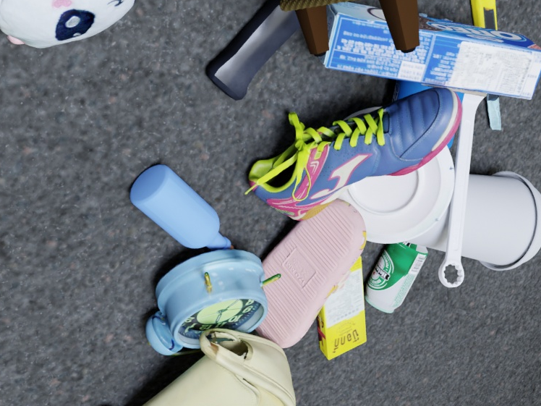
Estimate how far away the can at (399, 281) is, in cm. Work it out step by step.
Opposite edges: (411, 243), (376, 308)
True size across the view ≈ 9.7 cm
Apparent size = sqrt((411 - 376)^2 + (308 - 243)^2) = 74 px
Focal length ≈ 660 px
Distance = focal length * true size / apparent size = 660 * 9.7 / 74 = 86.5 cm
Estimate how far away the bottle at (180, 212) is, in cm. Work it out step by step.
Opposite edges: (141, 173), (228, 248)
True size across the view ≈ 11.6 cm
Apparent size = sqrt((228 - 141)^2 + (248 - 173)^2) = 115 px
Distance = focal length * true size / apparent size = 660 * 11.6 / 115 = 66.6 cm
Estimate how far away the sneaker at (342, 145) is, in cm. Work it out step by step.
Opposite edges: (249, 189), (457, 96)
True size across the view ≈ 22.6 cm
Apparent size = sqrt((457 - 249)^2 + (189 - 96)^2) = 228 px
Distance = focal length * true size / apparent size = 660 * 22.6 / 228 = 65.4 cm
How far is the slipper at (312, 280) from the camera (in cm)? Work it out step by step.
Opposite edges: (350, 204), (258, 333)
True size across the view ≈ 18.3 cm
Apparent size = sqrt((350 - 258)^2 + (333 - 204)^2) = 158 px
Distance = focal length * true size / apparent size = 660 * 18.3 / 158 = 76.4 cm
